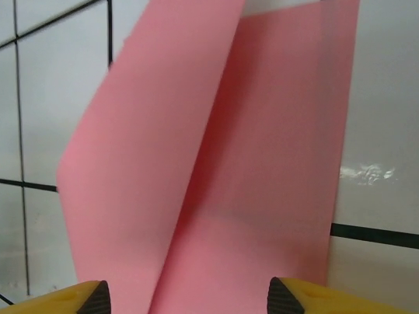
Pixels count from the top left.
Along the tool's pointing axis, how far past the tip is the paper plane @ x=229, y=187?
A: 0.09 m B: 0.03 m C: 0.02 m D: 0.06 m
B

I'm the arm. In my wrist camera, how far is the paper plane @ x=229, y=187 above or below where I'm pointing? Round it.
0.02 m up

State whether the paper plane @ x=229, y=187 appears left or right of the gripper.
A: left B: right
B

